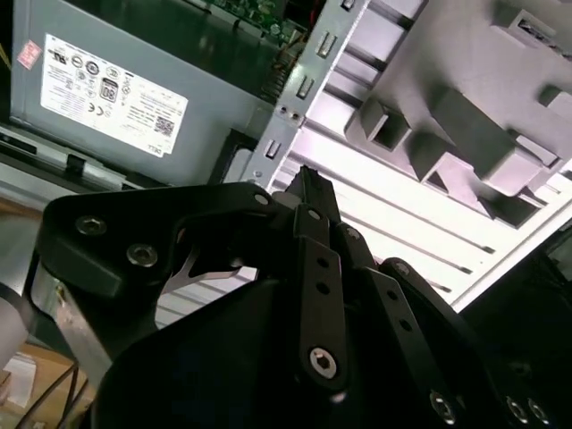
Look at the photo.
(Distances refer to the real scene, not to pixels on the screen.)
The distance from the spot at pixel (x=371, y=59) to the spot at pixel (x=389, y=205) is 6.4 inches.
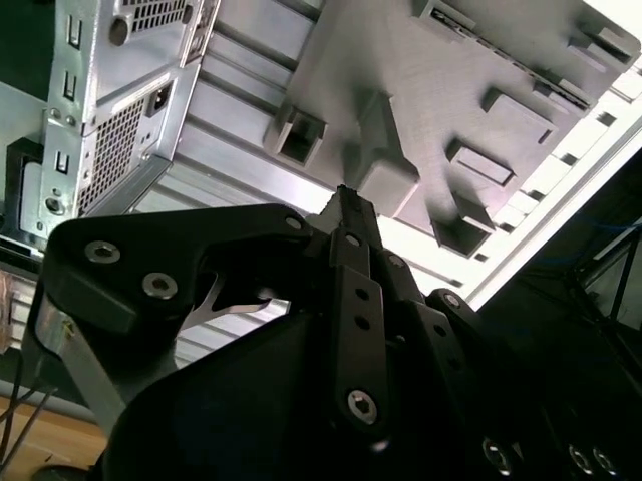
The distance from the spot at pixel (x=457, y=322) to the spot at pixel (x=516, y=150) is 10.5 inches.
